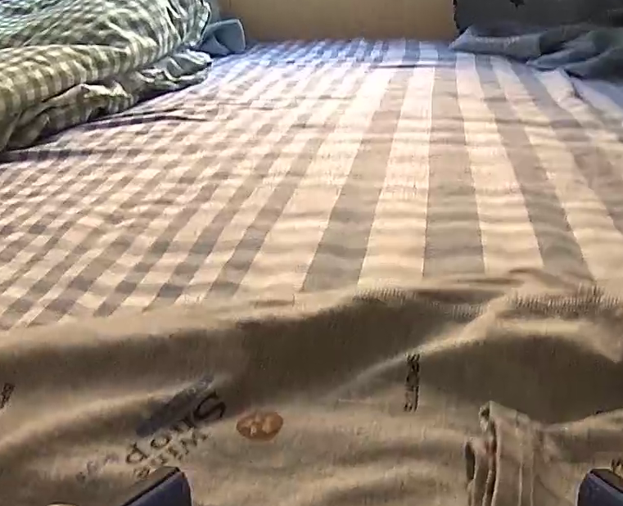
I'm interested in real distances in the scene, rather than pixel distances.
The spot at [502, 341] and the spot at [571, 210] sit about eight inches from each other.
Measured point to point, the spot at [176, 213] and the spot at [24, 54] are seventeen inches apart.
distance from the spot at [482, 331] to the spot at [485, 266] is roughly four inches
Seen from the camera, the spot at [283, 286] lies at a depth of twelve inches.
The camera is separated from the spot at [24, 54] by twenty-six inches.
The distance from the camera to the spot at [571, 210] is fifteen inches.
